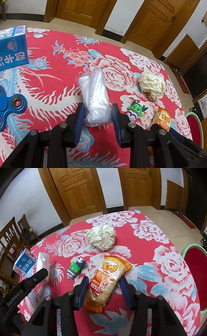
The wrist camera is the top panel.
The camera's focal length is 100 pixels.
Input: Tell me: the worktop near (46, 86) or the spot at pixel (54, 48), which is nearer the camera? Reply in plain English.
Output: The worktop near (46, 86) sits closer.
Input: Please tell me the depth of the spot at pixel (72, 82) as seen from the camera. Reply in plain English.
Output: I'd say 6.7 in.
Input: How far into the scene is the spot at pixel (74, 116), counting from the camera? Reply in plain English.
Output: Estimated at 3.6 in.
